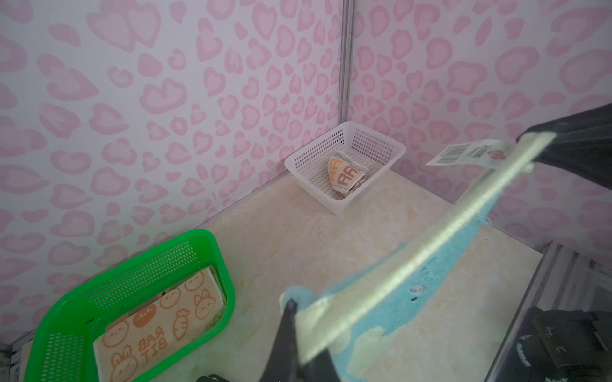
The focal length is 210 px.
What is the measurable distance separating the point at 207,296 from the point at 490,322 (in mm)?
635

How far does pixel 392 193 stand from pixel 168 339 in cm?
71.5

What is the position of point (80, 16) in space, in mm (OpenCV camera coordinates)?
(-374, -282, 367)

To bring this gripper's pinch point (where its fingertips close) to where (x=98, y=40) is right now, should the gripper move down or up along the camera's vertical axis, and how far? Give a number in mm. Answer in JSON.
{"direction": "up", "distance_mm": 310}

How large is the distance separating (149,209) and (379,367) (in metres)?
0.665

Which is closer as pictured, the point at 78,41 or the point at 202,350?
the point at 78,41

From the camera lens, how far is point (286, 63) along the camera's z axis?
0.652m

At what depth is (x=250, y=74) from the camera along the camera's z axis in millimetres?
598

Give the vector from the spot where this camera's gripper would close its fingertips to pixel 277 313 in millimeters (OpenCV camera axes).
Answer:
(-48, 223, 415)

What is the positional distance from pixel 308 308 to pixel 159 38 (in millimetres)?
577

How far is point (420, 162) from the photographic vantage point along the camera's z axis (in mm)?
766

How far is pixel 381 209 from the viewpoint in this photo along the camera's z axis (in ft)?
2.243

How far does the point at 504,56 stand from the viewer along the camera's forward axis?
48.2cm

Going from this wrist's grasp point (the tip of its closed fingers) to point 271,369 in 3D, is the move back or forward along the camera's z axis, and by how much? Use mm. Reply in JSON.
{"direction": "back", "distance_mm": 34}

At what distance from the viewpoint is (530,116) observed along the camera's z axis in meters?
0.496

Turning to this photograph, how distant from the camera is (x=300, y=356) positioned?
0.210ft

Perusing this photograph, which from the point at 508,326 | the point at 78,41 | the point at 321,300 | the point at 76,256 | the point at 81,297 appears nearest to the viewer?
the point at 321,300

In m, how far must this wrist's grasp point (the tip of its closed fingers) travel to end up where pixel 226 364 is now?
0.487

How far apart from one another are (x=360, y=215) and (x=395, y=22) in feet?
1.764

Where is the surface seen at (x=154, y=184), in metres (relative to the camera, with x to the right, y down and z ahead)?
(-0.384, -0.017, 0.573)

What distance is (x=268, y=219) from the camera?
697mm

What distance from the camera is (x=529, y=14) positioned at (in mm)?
429

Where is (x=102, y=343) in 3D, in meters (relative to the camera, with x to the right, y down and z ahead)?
(-0.413, 0.303, 0.450)

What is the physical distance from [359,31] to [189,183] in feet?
2.322

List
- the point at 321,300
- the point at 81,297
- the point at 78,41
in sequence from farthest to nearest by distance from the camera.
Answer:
1. the point at 81,297
2. the point at 78,41
3. the point at 321,300

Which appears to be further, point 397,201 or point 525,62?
point 397,201
